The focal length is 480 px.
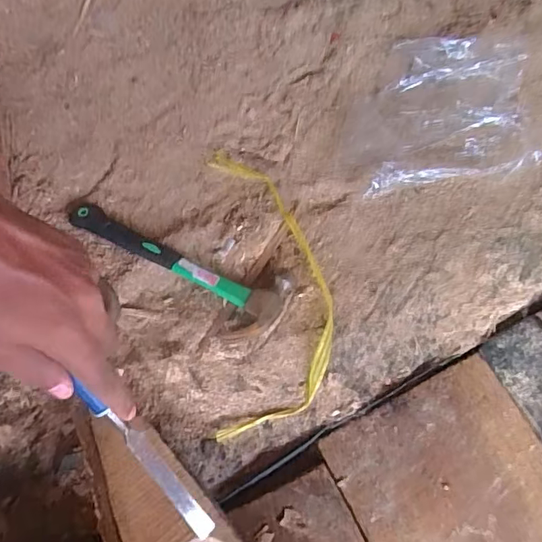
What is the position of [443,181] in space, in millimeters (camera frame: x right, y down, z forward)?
(200, -104, 561)

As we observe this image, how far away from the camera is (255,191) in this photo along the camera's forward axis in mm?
565

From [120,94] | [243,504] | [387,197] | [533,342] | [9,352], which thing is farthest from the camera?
[120,94]

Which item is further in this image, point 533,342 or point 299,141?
point 299,141

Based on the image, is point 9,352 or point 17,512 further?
point 17,512

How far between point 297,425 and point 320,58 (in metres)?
0.471

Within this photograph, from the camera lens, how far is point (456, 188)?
55.7cm

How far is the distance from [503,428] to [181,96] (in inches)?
21.09

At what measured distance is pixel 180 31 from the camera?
677 millimetres

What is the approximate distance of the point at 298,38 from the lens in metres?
0.658

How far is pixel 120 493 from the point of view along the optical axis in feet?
1.380

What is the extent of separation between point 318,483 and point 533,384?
23.2cm

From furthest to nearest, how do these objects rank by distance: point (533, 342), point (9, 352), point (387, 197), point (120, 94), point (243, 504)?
1. point (120, 94)
2. point (387, 197)
3. point (533, 342)
4. point (243, 504)
5. point (9, 352)

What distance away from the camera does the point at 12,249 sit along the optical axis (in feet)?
0.875

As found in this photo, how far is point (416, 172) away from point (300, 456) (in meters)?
0.329

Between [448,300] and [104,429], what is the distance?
0.361 meters

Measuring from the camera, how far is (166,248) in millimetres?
532

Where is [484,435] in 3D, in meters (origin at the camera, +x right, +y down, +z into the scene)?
(0.202, 0.156, 0.459)

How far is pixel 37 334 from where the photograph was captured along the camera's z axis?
0.269m

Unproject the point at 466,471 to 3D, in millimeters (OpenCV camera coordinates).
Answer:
(181, 186, 449)

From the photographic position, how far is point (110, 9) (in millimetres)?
658

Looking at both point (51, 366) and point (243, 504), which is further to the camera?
point (243, 504)

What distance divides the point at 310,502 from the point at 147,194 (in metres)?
0.377
